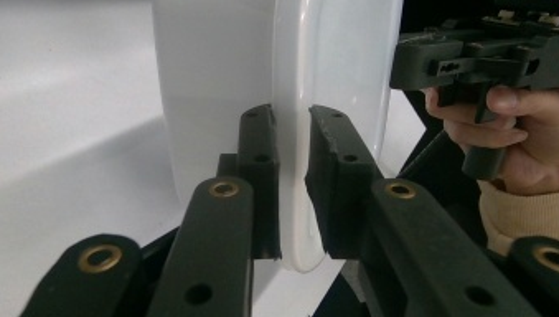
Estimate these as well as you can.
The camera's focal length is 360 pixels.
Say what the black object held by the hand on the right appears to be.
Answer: It appears to be a black hand-held gripper device with a pistol-style grip.
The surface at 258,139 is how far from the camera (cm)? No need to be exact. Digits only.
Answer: 9
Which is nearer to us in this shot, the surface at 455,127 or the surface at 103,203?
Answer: surface at 103,203
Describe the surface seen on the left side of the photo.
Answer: It is a plain, smooth white surface with soft shadows on it.
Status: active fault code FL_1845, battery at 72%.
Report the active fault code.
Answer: The active fault code is FL_1845.
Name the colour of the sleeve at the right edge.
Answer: Beige
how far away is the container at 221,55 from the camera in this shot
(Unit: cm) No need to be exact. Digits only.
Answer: 13
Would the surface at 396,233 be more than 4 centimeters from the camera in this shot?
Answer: yes
